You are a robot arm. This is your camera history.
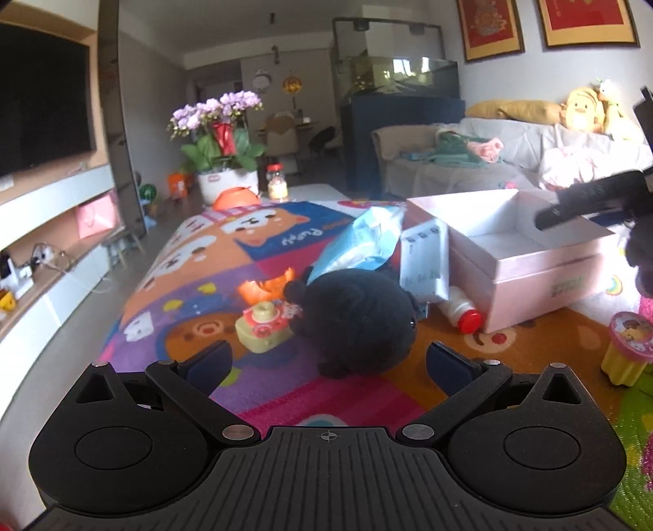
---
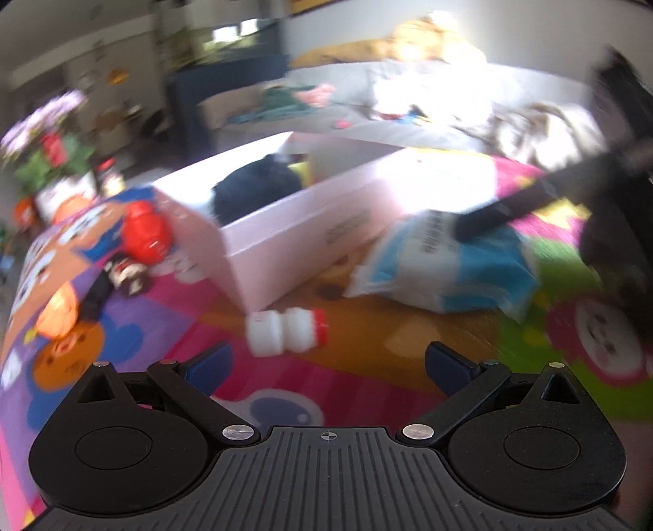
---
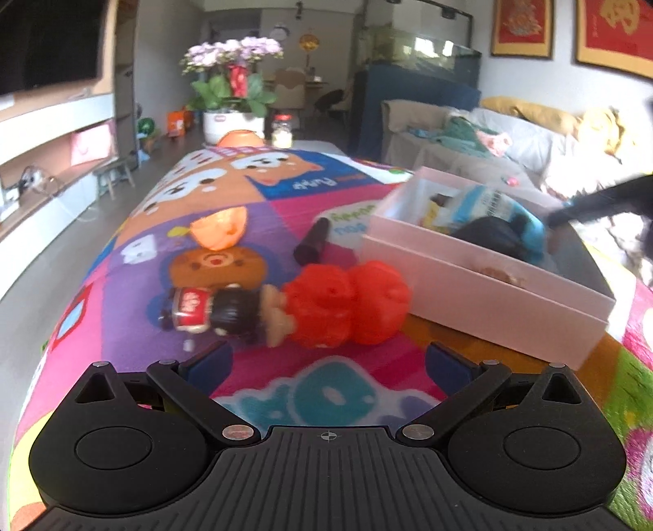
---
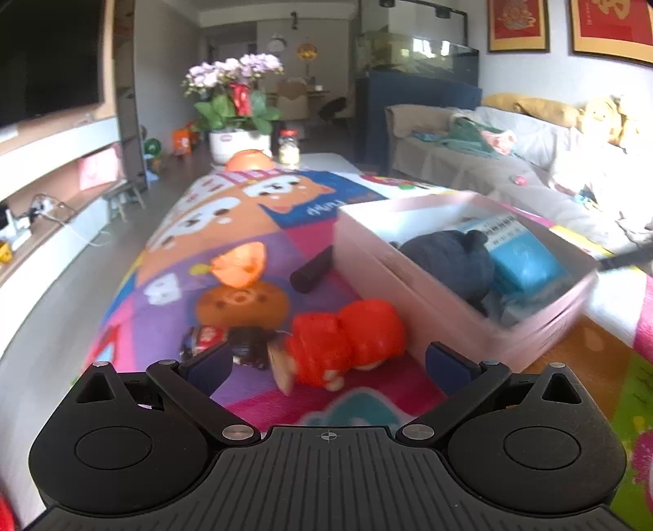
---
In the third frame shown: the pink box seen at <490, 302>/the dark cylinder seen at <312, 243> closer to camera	pink box
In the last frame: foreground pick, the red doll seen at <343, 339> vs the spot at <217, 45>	red doll seen at <343, 339>
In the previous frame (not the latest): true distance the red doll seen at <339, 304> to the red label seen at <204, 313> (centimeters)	7.9
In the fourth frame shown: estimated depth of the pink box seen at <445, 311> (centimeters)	16.9
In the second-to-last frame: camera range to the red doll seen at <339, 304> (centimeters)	16.3
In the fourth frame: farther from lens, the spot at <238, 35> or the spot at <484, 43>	spot at <238, 35>
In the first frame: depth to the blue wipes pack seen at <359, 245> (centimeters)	26.1
